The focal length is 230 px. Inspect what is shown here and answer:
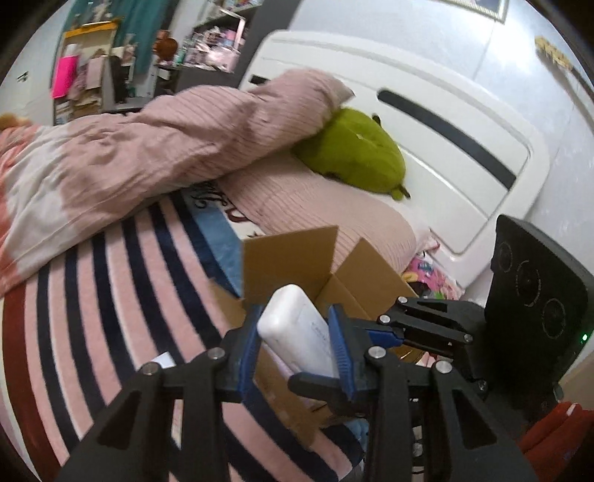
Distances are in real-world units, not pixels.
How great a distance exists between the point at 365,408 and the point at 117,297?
1.188 ft

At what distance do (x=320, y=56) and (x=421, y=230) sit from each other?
0.836m

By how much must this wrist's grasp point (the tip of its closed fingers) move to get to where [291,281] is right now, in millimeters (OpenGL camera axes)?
(-5, -2, -142)

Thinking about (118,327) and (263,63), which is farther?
(263,63)

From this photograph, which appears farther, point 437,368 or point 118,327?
point 118,327

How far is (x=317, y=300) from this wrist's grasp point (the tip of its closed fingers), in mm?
218

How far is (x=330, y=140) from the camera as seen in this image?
1.825 feet

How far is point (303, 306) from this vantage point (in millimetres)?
109

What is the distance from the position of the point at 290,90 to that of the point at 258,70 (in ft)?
2.814

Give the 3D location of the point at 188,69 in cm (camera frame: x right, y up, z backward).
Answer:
(-59.4, 99.9, -84.9)

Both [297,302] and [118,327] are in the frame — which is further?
[118,327]

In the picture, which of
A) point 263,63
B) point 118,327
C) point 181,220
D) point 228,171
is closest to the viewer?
point 118,327

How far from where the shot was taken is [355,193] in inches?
22.46

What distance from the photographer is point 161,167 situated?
0.336 meters

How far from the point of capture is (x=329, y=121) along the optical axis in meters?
0.555

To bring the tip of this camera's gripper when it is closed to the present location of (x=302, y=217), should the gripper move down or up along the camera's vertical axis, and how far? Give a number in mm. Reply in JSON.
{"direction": "up", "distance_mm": 102}

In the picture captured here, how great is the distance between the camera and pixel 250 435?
0.210 meters

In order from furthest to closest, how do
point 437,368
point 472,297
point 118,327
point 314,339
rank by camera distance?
point 472,297 > point 118,327 > point 314,339 > point 437,368

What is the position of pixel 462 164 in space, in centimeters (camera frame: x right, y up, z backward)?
(48.4, 25.3, -49.7)

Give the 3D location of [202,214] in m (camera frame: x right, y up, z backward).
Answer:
(-0.208, 0.082, -0.472)

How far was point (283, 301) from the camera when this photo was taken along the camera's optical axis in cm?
10.6

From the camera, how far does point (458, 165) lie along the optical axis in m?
0.506

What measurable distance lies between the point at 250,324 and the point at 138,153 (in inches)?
15.64

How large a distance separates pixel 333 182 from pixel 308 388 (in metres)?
0.592

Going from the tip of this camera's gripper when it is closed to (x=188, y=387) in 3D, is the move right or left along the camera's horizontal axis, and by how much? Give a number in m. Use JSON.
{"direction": "left", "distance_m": 0.036}

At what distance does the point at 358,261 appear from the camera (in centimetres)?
27.7

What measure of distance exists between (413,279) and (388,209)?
19.1 cm
